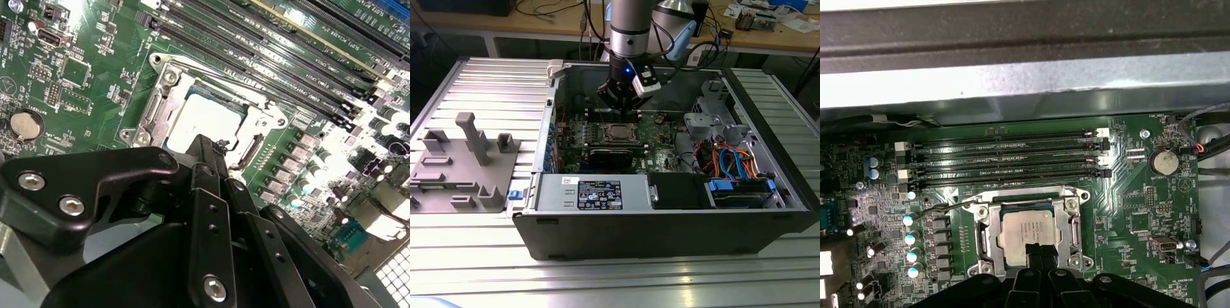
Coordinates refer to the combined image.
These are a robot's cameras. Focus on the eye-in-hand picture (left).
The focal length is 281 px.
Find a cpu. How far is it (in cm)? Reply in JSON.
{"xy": [203, 118], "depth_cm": 18.6}
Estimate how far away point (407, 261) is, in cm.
19.3
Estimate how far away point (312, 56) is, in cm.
17.2
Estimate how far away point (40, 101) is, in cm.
19.1
